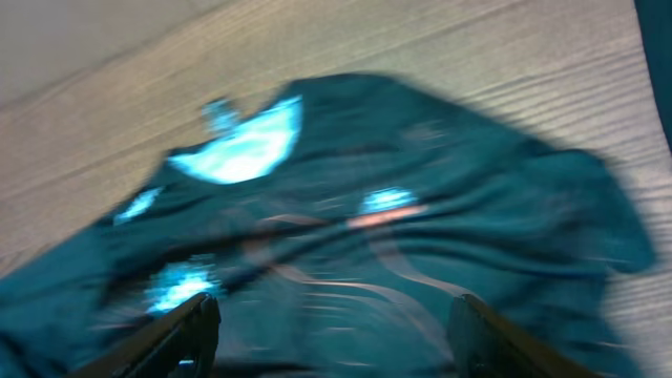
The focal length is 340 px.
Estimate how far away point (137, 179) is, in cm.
44.1
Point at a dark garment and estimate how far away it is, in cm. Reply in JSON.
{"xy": [509, 227], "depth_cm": 30.7}
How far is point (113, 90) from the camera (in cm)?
49.3
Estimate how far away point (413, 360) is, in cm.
30.3
